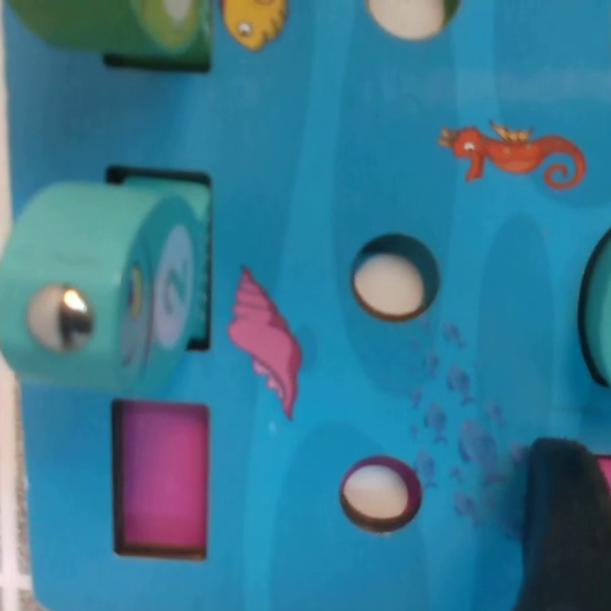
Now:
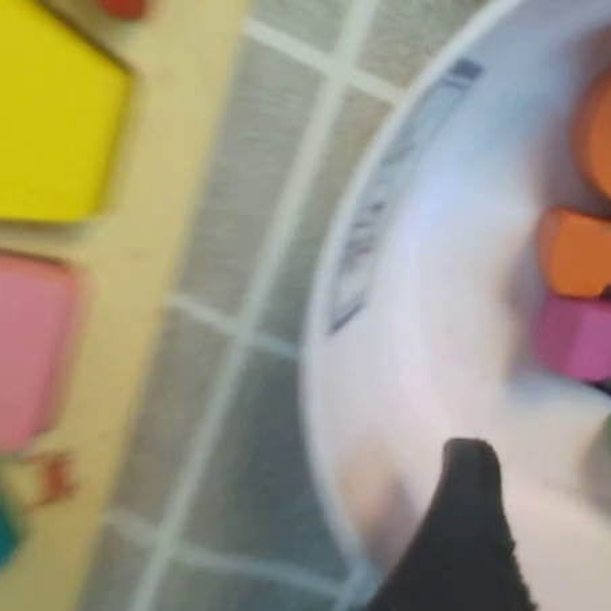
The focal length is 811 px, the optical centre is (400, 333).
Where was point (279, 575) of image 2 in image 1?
out of view
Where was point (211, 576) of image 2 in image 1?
out of view
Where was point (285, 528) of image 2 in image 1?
out of view
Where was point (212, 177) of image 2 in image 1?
out of view
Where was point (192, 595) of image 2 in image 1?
out of view
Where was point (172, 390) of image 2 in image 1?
out of view
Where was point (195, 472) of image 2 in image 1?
out of view
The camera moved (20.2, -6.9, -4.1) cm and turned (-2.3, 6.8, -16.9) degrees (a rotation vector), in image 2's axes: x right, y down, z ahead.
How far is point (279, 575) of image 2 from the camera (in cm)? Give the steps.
In image 1: out of view, so can't triangulate
Depth ~ 15.5 cm
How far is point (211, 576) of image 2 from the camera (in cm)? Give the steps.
In image 1: out of view, so can't triangulate
Depth ~ 15.5 cm
